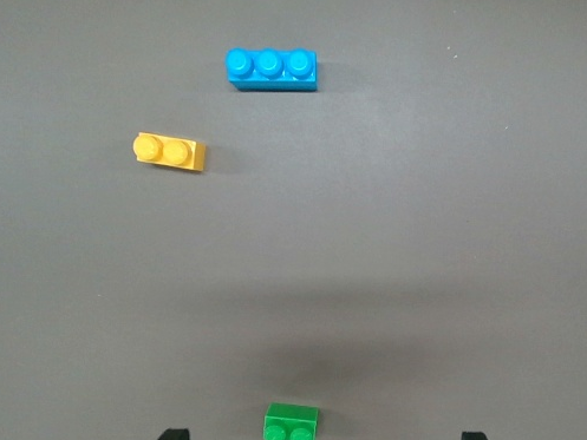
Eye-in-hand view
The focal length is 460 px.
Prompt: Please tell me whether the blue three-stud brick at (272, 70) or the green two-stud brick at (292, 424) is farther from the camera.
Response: the green two-stud brick

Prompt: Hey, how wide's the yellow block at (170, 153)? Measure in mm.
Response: approx. 33mm

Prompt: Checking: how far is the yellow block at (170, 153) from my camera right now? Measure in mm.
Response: approx. 487mm

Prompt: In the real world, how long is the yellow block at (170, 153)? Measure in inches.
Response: approx. 2.9in

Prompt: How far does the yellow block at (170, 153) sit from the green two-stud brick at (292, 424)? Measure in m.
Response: approx. 0.343m

